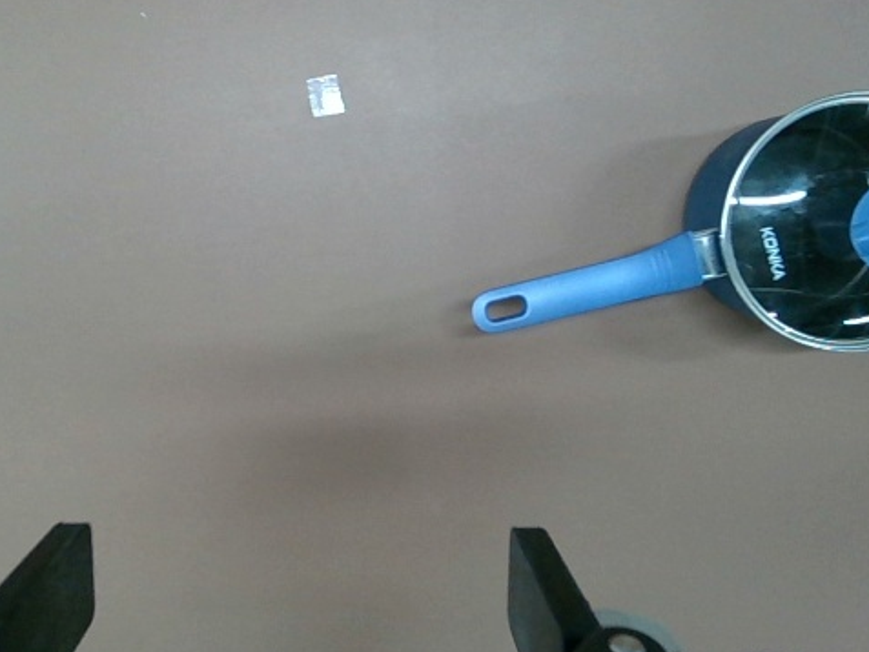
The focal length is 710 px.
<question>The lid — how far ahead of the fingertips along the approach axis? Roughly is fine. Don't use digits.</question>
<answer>twenty-nine centimetres</answer>
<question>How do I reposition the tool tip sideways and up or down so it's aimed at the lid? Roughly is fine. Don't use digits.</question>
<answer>right thirty-one centimetres; up seven centimetres</answer>
